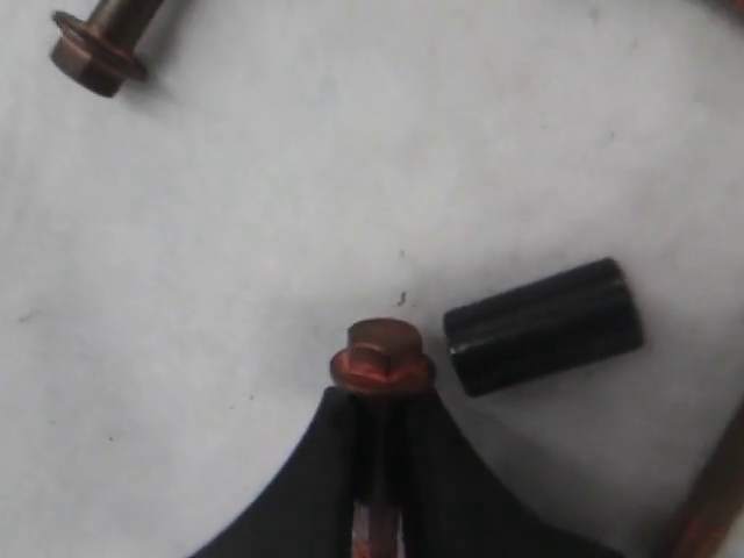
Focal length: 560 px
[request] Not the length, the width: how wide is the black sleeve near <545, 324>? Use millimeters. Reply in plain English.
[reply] The width across the black sleeve near <545, 324> works out to 17 millimeters.
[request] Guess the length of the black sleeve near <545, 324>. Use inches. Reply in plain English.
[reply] Based on the photo, the length of the black sleeve near <545, 324> is estimated at 1.3 inches.
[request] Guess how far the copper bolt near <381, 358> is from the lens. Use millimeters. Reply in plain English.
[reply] Looking through the camera, the copper bolt near <381, 358> is about 99 millimeters away.
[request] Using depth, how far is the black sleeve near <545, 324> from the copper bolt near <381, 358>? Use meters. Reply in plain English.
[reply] Measured point to point, the black sleeve near <545, 324> and the copper bolt near <381, 358> are 0.031 meters apart.
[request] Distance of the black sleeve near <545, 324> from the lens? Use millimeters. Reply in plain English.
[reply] The black sleeve near <545, 324> sits 103 millimeters from the camera.
